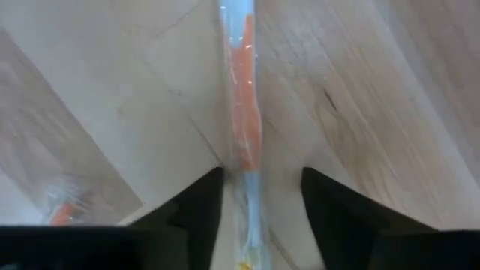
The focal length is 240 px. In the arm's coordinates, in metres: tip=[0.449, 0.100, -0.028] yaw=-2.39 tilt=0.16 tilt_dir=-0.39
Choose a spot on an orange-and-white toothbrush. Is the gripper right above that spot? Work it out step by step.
Orange-and-white toothbrush: at (243, 128)
Where the gripper would land: (263, 177)
Gap right in the image ≈ -0.007 m
Gap up in the image ≈ 0.027 m
Image right, in the arm's axes = (cos(yaw), sin(yaw)) = (cos(-2.39), sin(-2.39)) = (-0.731, -0.683)
Image up, in the arm's axes = (-sin(yaw), cos(yaw)) = (0.683, -0.731)
Move = gap right * image right + gap up * image up = -0.007 * (-0.731, -0.683) + 0.027 * (0.683, -0.731) = (0.024, -0.015) m
New position = tip + move = (0.449, 0.100) + (0.024, -0.015) = (0.473, 0.085) m
Length of the move = sqrt(0.024^2 + (-0.015)^2) = 0.028 m
Lined up (within 0.02 m)? 0.028 >= 0.02, so no
